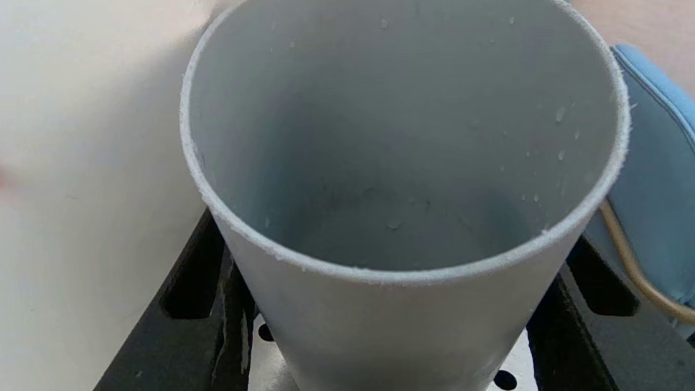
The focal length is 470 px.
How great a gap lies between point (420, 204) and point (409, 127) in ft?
0.094

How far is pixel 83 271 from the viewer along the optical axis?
4.39 inches

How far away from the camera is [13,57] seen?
0.084m

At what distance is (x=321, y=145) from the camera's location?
0.140 m

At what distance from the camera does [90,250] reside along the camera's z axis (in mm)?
109

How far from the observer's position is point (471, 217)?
0.143m

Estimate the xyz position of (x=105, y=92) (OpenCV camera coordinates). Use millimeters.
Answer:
(-49, -21, 94)

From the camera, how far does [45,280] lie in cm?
10.9

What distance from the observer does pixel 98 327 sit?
0.122 meters

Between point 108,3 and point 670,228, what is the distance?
0.727 meters

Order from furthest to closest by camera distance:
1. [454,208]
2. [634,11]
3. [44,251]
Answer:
[634,11] → [454,208] → [44,251]

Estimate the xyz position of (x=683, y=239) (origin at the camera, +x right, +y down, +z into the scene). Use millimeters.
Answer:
(431, 56, 610)

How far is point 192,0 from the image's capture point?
9.7cm

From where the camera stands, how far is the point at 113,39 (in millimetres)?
91

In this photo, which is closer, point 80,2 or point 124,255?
point 80,2

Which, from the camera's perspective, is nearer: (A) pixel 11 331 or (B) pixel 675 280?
(A) pixel 11 331

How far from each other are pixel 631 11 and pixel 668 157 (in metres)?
0.696

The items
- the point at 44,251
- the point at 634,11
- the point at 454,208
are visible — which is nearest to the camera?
the point at 44,251

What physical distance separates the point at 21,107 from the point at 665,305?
0.681 m

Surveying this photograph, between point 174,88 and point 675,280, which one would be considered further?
point 675,280

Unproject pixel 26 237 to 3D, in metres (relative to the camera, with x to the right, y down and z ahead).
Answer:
(-0.070, 0.009, 0.102)

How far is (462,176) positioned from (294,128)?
51 millimetres

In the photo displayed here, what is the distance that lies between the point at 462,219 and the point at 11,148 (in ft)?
0.381
